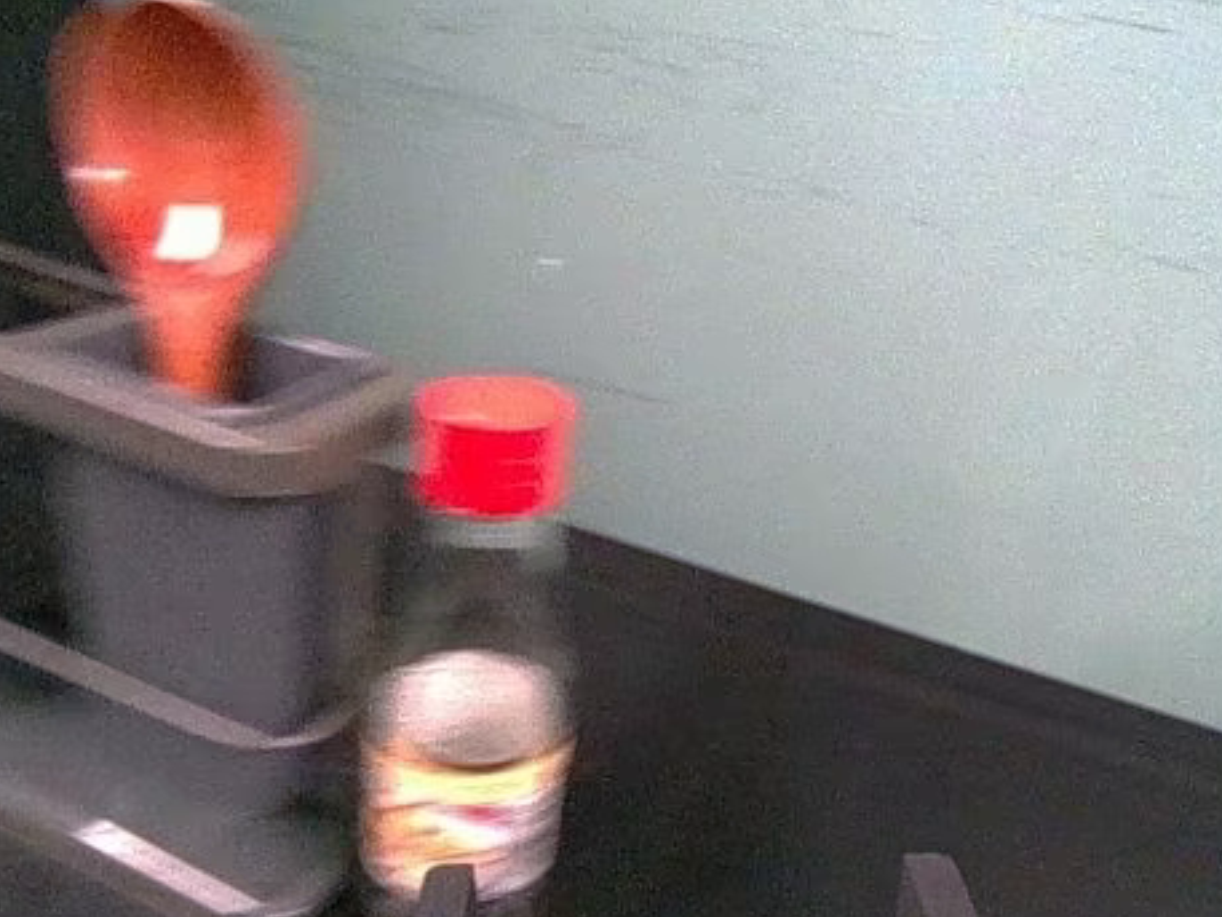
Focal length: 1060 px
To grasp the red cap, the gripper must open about 1.3 inches.
